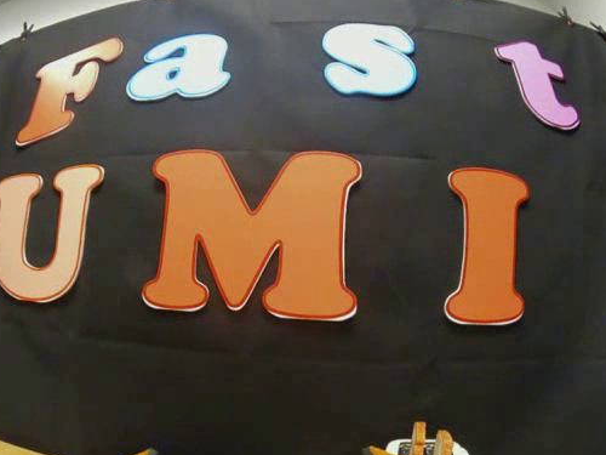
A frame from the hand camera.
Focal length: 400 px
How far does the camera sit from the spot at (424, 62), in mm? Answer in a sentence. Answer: Measured from the camera, the spot at (424, 62) is 767 mm away.
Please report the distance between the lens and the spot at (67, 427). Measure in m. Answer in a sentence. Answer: The camera is separated from the spot at (67, 427) by 0.548 m.
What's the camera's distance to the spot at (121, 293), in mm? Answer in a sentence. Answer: The z-distance from the camera to the spot at (121, 293) is 612 mm.
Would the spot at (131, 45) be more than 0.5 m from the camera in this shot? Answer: Yes
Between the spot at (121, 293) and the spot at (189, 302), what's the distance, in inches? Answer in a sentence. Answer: distance from the spot at (121, 293) to the spot at (189, 302) is roughly 5.1 in
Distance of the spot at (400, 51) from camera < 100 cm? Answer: Yes
